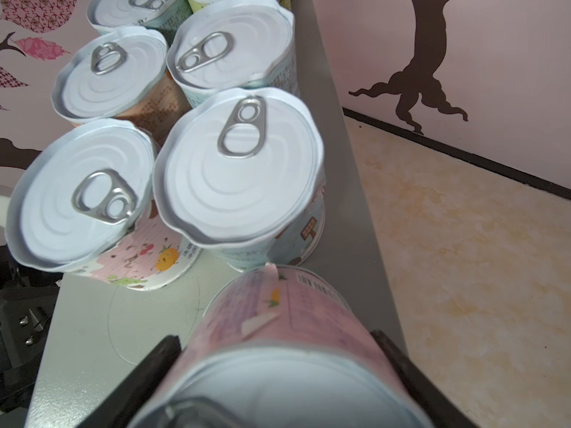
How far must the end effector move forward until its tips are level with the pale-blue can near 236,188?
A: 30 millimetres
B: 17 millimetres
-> A: 30 millimetres
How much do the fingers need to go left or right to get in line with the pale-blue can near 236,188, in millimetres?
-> 13 millimetres left
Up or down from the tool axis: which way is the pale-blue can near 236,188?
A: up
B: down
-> A: up
